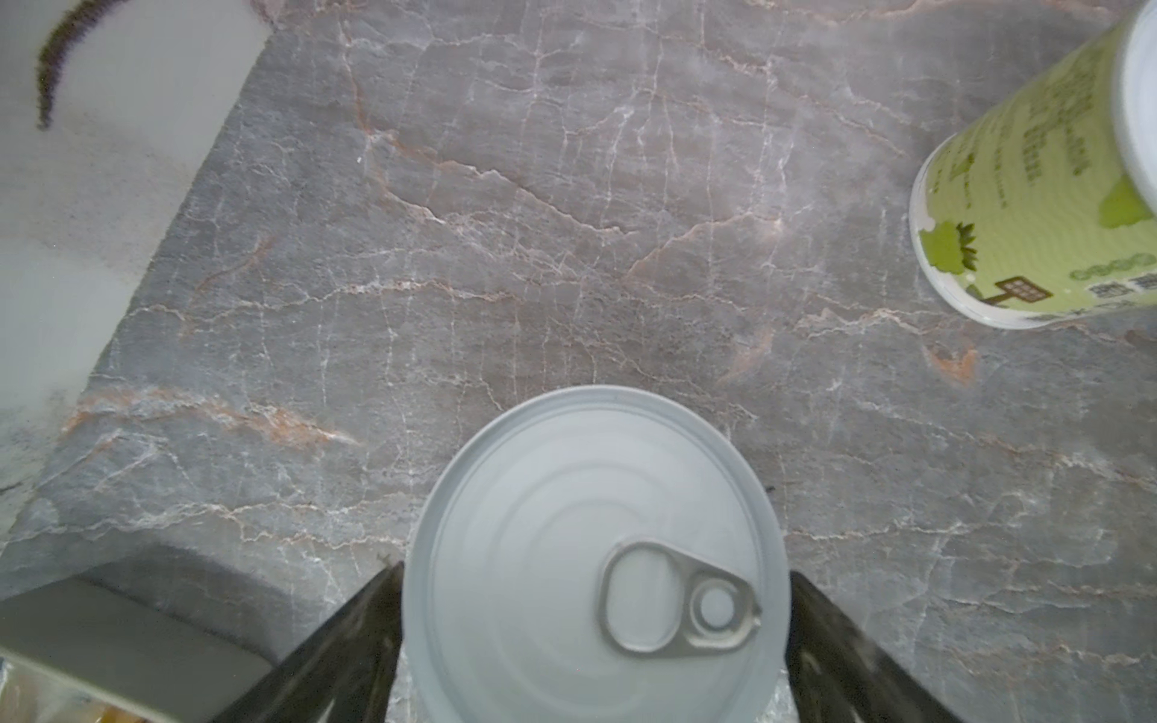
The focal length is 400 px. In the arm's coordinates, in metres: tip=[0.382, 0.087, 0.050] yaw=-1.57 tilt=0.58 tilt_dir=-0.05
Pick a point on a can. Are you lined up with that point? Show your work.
Can: at (532, 488)
Where the gripper would land: (588, 590)
Gap right in the image ≈ -0.012 m
Gap up in the image ≈ 0.024 m
Image right, in the arm's axes = (cos(yaw), sin(yaw)) = (cos(-1.57), sin(-1.57)) = (0.001, -1.000)
Image up, in the arm's axes = (-sin(yaw), cos(yaw)) = (1.000, 0.001)
Move = gap right * image right + gap up * image up = -0.012 * (0.001, -1.000) + 0.024 * (1.000, 0.001) = (0.024, 0.012) m
New position = tip + move = (0.382, 0.087) + (0.024, 0.012) = (0.406, 0.099) m
Length of the move = sqrt(0.024^2 + 0.012^2) = 0.027 m
Lined up (within 0.02 m)? 0.027 >= 0.02, so no
